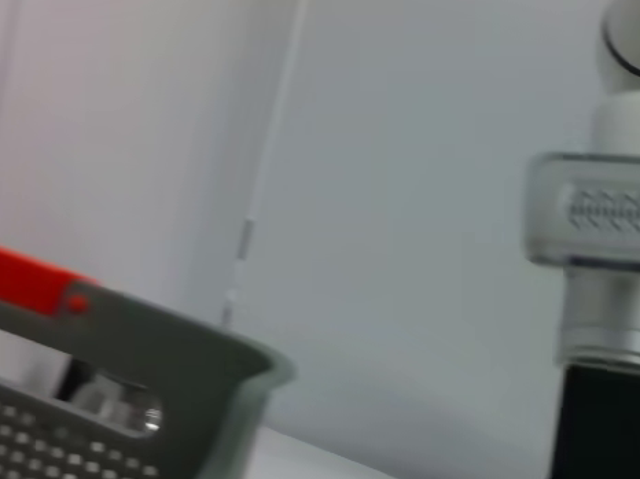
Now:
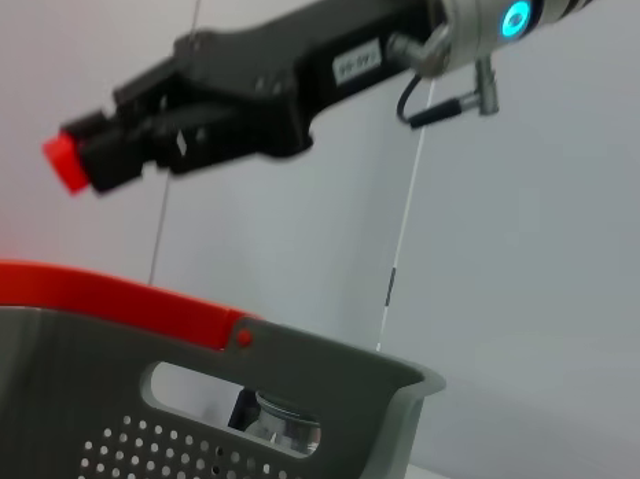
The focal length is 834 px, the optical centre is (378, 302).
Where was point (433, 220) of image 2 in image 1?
[292, 170]
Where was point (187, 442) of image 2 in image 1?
[7, 413]
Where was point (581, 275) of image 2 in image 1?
[437, 238]
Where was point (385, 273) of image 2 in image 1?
[239, 222]
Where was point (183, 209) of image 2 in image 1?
[13, 146]
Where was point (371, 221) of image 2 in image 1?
[227, 168]
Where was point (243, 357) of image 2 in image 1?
[76, 325]
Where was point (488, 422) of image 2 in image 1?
[336, 379]
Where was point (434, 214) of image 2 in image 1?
[294, 165]
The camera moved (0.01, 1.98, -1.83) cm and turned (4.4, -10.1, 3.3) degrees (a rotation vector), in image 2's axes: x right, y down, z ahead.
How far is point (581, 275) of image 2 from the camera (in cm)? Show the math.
Same point in image 1: (437, 238)
Lens distortion: small
Corrected for the turn = (437, 238) rotated by (-4.4, 10.1, -3.3) degrees = (586, 294)
Shift in y = 294 - 275 = 19 px
Pixels from centre = 294 - 302 = -8 px
Depth = (focal length · move down - pixels from centre · move ahead) / shift = (834 · 1.98 - (-8) · (-1.83)) / 19 = (1651.32 - 14.64) / 19 = 1636.68 / 19 = 86.1 cm
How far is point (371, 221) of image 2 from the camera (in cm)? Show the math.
Same point in image 1: (227, 168)
Lens distortion: small
Corrected for the turn = (227, 168) rotated by (-4.4, 10.1, -3.3) degrees = (371, 239)
Shift in y = 239 - 221 = 18 px
Pixels from centre = 239 - 302 = -63 px
Depth = (focal length · move down - pixels from centre · move ahead) / shift = (834 · 1.98 - (-63) · (-1.83)) / 18 = (1651.32 - 115.29) / 18 = 1536.03 / 18 = 85.3 cm
